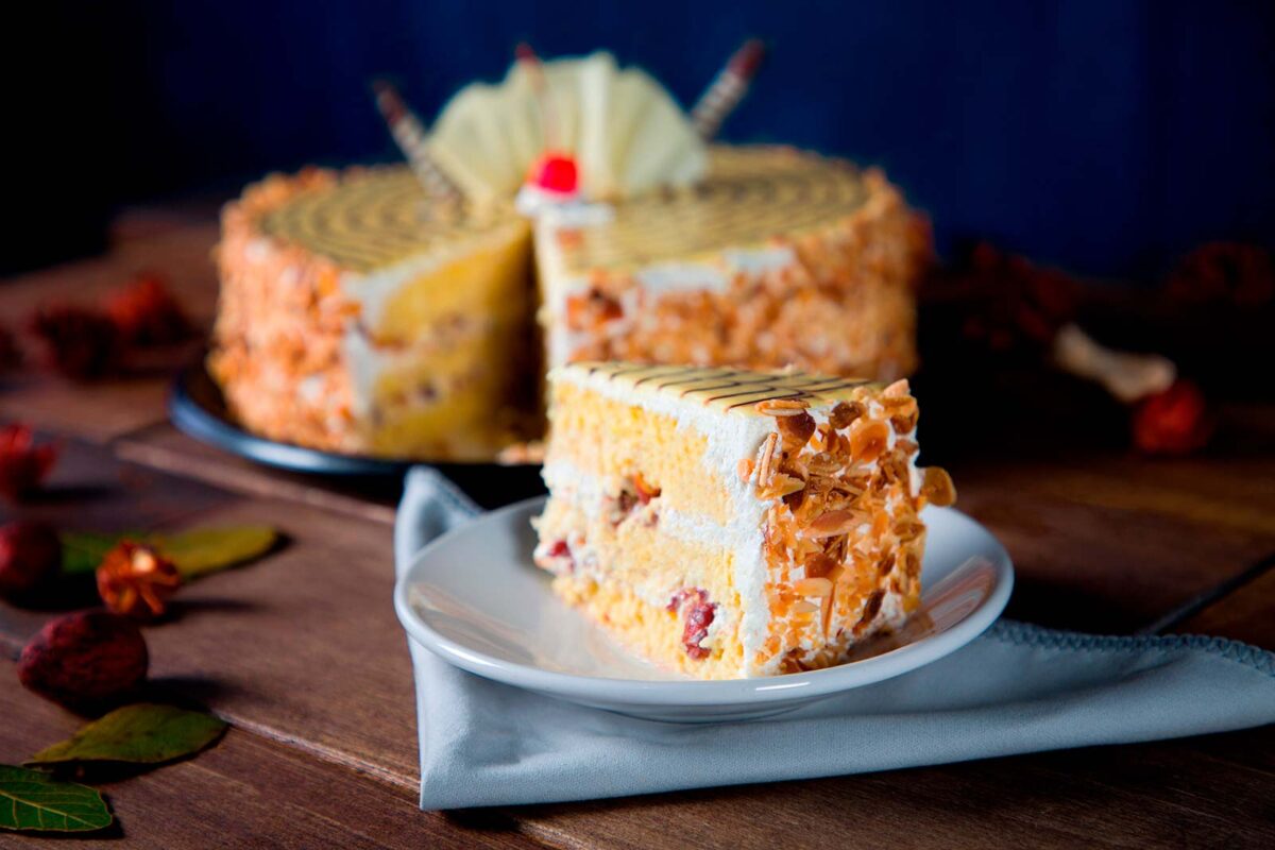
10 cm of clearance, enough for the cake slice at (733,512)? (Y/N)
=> Y.
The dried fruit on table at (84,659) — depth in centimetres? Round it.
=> I'd estimate 52 cm.
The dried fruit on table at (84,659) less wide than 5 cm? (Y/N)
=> Y.
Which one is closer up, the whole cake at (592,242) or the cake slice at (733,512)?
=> The cake slice is nearer.
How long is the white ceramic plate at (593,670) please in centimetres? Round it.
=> That's around 15 cm.
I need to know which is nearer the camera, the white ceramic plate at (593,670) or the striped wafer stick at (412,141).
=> The white ceramic plate is in front.
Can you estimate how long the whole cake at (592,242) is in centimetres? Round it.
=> I'd say 26 cm.
